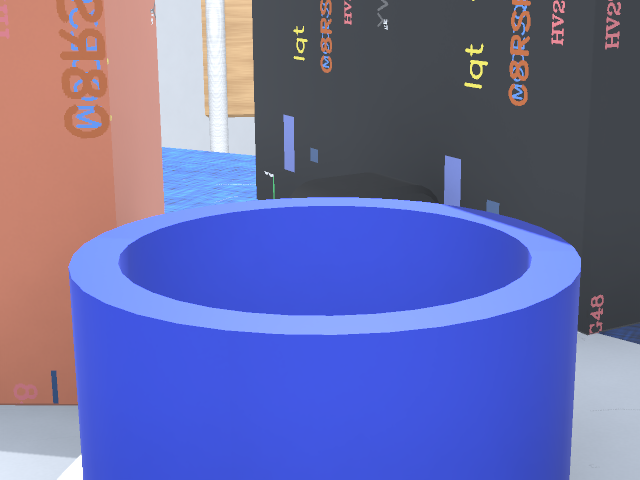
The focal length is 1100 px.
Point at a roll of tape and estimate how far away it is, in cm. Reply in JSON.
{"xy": [325, 372], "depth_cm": 16.1}
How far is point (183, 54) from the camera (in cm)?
386.4
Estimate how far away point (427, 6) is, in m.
0.343
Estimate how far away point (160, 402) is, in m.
0.171
